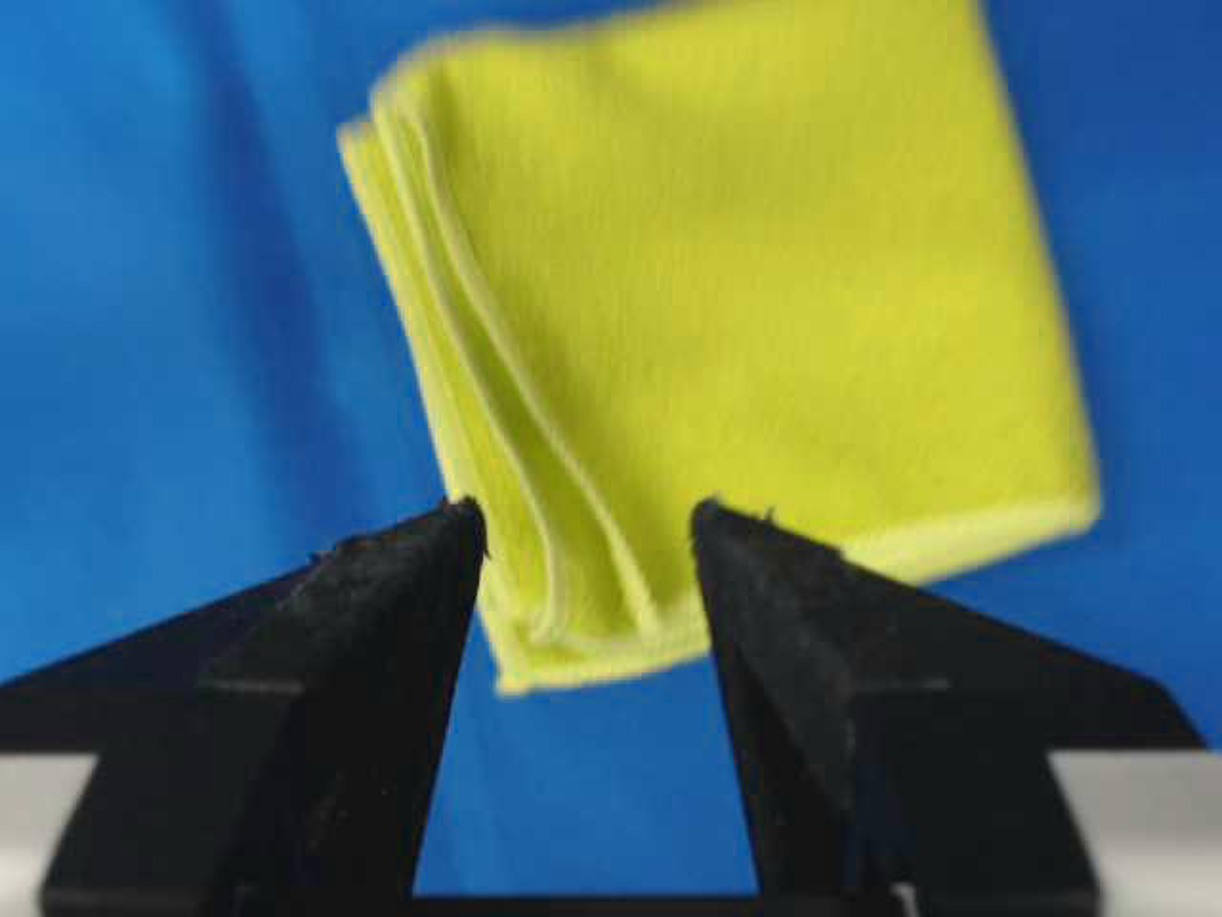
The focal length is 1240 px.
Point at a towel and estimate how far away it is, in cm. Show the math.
Pixel: (711, 247)
Edges: (423, 390), (1035, 210)
Apparent size = sqrt((1035 - 423)^2 + (390 - 210)^2) = 638 px
Actual size ≈ 15.2 cm
Distance from the camera = focal length * actual size / apparent size = 1240 * 15.2 / 638 = 29.5 cm
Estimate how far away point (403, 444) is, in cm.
31.1
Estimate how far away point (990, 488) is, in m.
0.281
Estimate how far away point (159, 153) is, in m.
0.321
